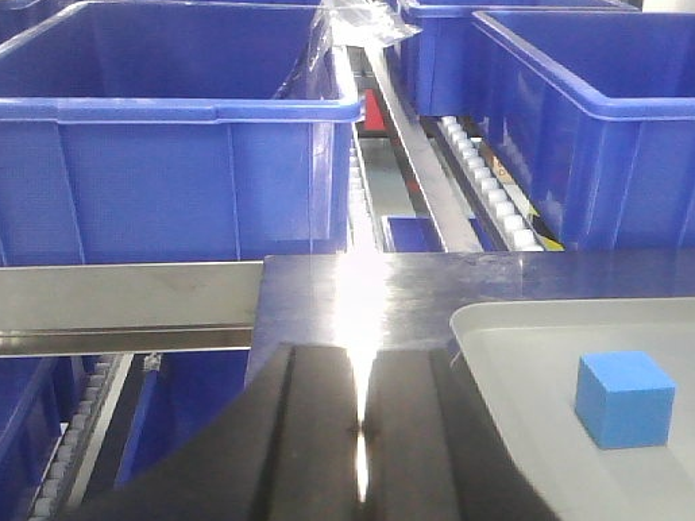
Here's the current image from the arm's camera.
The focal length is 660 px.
what is distance of the spot at column 443, row 420 to the camera
(1) 5.0 centimetres
(2) 2.6 centimetres
(3) 9.4 centimetres
(3) 9.4 centimetres

Which one is farther, camera-wise: the spot at column 513, row 38 or the spot at column 647, row 243?
(1) the spot at column 513, row 38
(2) the spot at column 647, row 243
(1) the spot at column 513, row 38

For the spot at column 644, row 325 and the spot at column 555, row 124, which is farther from the camera?
(1) the spot at column 555, row 124
(2) the spot at column 644, row 325
(1) the spot at column 555, row 124

Find the depth of the spot at column 232, row 74.
(1) 90.6 centimetres
(2) 173.3 centimetres
(1) 90.6 centimetres

Estimate how far from the lens the spot at column 240, row 173 is.
(1) 54.7 centimetres
(2) 109.3 centimetres
(1) 54.7 centimetres

